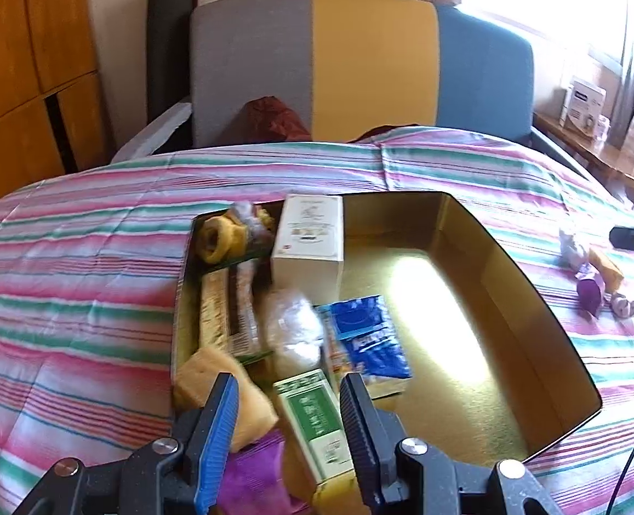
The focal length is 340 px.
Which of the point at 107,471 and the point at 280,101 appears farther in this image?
the point at 280,101

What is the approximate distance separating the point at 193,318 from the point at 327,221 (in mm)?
135

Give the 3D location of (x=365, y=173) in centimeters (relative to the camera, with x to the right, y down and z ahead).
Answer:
(7.2, -12.4, 48.7)

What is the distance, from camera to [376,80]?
35.18 inches

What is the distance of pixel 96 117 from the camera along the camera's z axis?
1055mm

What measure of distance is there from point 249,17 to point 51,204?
2.547ft

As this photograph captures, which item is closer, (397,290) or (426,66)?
(397,290)

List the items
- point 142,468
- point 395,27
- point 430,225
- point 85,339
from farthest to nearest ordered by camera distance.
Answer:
point 395,27 → point 430,225 → point 85,339 → point 142,468

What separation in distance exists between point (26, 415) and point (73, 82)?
1.24 metres

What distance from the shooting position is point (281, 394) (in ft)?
0.62

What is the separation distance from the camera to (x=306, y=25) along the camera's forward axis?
0.82 metres

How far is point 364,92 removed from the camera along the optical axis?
914mm

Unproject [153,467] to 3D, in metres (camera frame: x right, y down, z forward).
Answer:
(-0.036, 0.046, 0.057)

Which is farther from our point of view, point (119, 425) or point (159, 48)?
point (159, 48)

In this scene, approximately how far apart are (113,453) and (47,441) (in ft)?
0.21

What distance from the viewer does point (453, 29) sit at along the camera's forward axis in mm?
807

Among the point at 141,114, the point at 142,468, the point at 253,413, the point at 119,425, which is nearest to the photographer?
the point at 142,468

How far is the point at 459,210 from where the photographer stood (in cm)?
33.2

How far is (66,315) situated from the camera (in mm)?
271

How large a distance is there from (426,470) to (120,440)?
0.719 ft

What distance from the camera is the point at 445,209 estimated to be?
355mm

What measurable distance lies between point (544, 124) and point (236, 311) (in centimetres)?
140.0

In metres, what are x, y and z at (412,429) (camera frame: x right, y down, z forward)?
(0.068, 0.116, 0.204)
